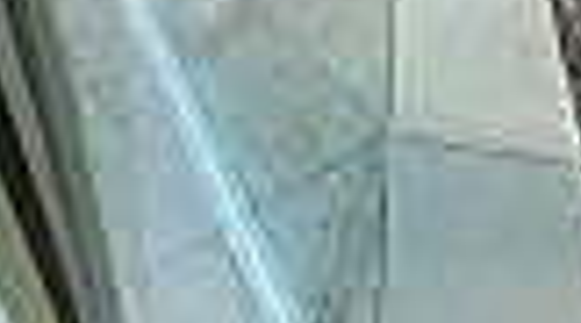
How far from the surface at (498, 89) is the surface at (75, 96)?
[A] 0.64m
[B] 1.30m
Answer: B
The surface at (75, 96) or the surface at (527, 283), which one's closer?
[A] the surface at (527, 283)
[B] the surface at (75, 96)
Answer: B
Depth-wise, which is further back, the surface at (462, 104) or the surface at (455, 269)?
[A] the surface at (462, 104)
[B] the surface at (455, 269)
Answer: A
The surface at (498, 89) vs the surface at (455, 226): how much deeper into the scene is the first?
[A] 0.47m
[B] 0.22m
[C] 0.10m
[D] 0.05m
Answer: B
